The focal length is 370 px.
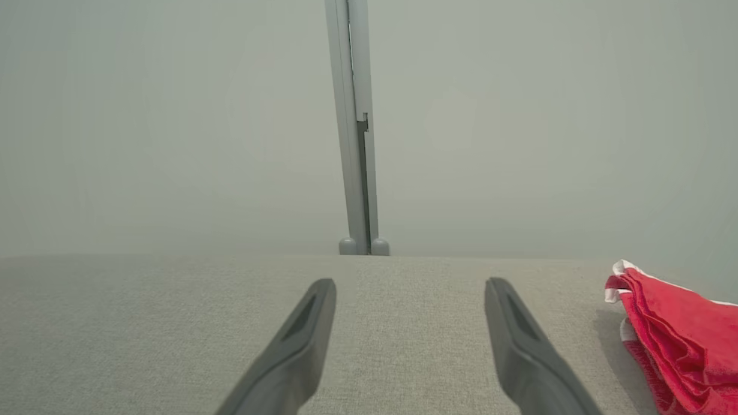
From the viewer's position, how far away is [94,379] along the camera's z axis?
0.983 feet

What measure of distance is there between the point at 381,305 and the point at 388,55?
1.592 ft

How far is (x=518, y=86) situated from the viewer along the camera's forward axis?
664 mm

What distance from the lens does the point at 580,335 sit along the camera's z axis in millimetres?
312

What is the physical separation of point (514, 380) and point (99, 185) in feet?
3.387

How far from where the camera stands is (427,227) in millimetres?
797

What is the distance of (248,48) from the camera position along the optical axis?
0.728m

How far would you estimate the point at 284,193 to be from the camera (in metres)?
0.825

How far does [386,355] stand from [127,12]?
783 millimetres

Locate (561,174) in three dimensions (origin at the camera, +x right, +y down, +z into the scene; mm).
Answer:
(372, -65, 701)

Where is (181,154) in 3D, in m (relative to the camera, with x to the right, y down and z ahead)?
(-0.389, -0.105, 0.827)

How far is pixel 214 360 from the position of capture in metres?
0.310

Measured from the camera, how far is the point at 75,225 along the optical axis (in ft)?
3.089

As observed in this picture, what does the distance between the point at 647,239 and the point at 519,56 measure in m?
0.456

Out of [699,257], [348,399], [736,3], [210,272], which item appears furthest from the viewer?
[699,257]

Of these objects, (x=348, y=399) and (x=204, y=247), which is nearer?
(x=348, y=399)

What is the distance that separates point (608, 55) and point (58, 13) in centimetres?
98.7

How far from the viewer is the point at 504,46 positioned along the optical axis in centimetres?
64.7

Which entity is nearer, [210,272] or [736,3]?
[210,272]

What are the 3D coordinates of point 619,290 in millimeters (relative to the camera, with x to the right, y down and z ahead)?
(210, 68, 286)

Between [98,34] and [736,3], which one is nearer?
[736,3]

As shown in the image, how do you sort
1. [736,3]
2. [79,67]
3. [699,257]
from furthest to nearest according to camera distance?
[79,67] → [699,257] → [736,3]

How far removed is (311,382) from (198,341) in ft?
0.990
